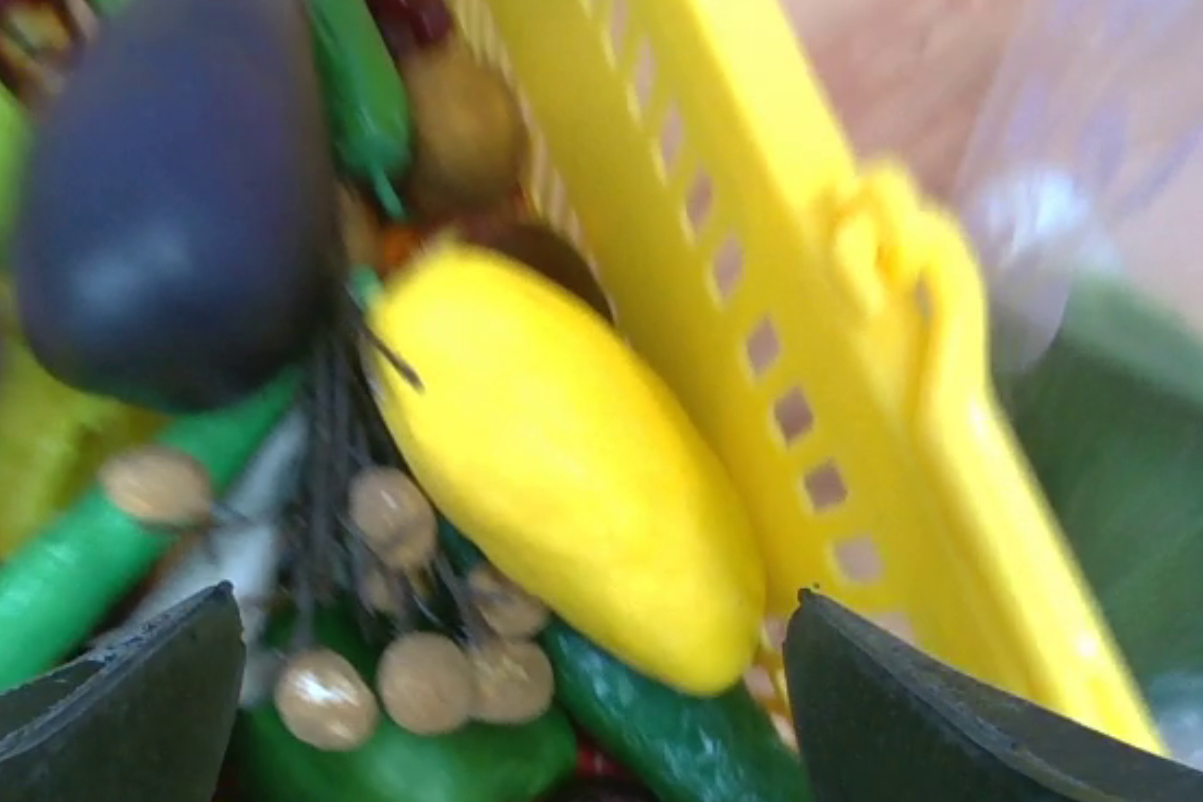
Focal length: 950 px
> Counting pixel rows from the top of the image, which of the cucumber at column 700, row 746 or the dark eggplant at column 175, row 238 has the higher row index?
the cucumber
> To push the dark eggplant closer to the cucumber, which way in the camera image should the gripper shove it, right or left?
right
> If the dark eggplant were nudged away from the picture's centre line, which way would it travel, left or right?
left
